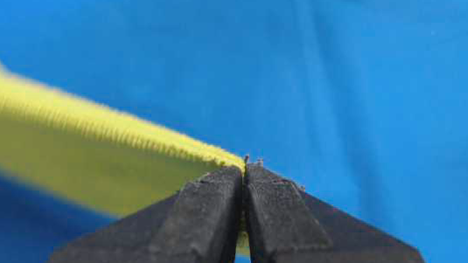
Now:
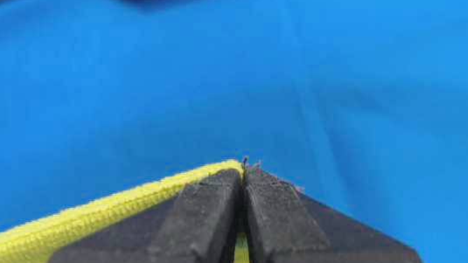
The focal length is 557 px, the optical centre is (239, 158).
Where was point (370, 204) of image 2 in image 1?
[347, 69]
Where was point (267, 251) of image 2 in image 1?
on the gripper
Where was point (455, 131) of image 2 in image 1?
[422, 21]
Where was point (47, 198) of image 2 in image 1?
[75, 42]
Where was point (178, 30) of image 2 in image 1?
out of view
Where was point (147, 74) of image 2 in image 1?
out of view
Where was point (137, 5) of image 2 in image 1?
out of view
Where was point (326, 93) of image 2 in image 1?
out of view
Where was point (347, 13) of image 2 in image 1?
out of view
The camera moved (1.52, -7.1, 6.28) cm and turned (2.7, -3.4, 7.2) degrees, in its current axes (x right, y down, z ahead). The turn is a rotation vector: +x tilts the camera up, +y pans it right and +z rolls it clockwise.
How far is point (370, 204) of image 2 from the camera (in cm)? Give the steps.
Same point in image 1: (347, 69)
Lens distortion: small
Corrected for the turn = (347, 69) rotated by (-2.7, 3.4, -7.2) degrees = (370, 80)
Parallax in y = 80 - 204 = -124 px
Pixels from centre = 80 - 158 = -78 px
Depth = (focal length × move down - pixels from centre × move ahead) / parallax = (557 × (-7.1) - (-78) × 6.28) / (-124) = (-3954.7 - (-489.84)) / (-124) = -3464.86 / (-124) = 27.9 cm
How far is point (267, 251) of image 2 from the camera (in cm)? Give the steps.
Same point in image 1: it moves with the camera, so can't triangulate
Estimated depth ≈ 9.2 cm
